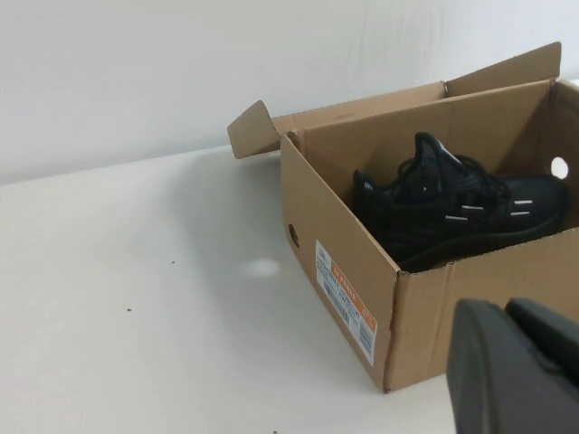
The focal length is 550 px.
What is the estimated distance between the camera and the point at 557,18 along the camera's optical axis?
2.655 ft

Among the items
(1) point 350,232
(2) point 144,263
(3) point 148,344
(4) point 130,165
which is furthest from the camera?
(4) point 130,165

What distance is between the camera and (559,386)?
0.08 meters

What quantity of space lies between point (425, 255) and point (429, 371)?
0.393 feet

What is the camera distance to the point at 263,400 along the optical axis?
1.389ft

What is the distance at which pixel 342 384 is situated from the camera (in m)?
0.43

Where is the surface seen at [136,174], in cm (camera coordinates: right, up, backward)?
(-19.0, 6.9, -69.6)

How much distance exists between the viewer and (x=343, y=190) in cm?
55.3

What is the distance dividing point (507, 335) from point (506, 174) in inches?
22.29

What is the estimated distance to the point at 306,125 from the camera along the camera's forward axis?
2.252 ft

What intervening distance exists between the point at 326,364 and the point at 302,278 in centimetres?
10.4

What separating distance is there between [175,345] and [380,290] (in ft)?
0.65

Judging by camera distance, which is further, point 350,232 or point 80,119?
point 80,119

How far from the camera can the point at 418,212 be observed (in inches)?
19.26

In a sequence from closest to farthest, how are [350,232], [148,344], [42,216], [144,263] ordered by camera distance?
[350,232] < [148,344] < [144,263] < [42,216]

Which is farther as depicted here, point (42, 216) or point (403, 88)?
point (403, 88)

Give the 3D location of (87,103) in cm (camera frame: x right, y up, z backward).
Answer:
(-23.9, 15.1, -66.5)

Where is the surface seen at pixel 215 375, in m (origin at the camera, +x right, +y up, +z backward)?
(-0.057, -0.118, -0.444)

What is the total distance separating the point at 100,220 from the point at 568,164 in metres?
0.51

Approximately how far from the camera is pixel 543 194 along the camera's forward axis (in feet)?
1.77

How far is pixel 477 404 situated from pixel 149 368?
40.7cm

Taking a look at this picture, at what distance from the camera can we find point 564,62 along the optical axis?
0.87 m

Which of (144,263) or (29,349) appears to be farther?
(144,263)
